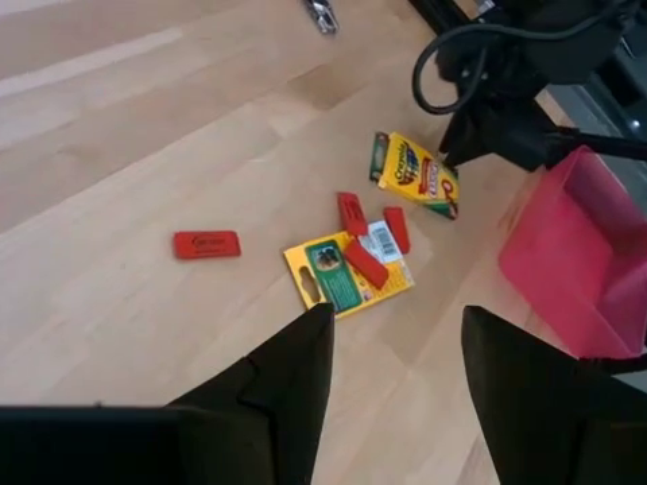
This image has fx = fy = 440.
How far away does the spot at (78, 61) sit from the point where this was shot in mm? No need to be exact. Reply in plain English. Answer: It's 357 millimetres away.
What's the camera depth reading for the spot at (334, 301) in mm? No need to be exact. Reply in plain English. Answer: The depth is 370 millimetres.
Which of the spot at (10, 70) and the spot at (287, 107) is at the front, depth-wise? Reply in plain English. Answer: The spot at (10, 70).
